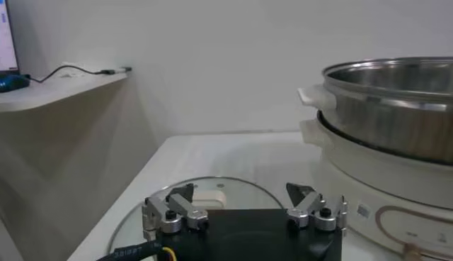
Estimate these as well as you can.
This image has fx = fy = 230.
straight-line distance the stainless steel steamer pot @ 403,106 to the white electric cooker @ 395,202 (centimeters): 11.9
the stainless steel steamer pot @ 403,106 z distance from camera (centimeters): 23.6
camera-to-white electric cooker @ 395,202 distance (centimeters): 27.7
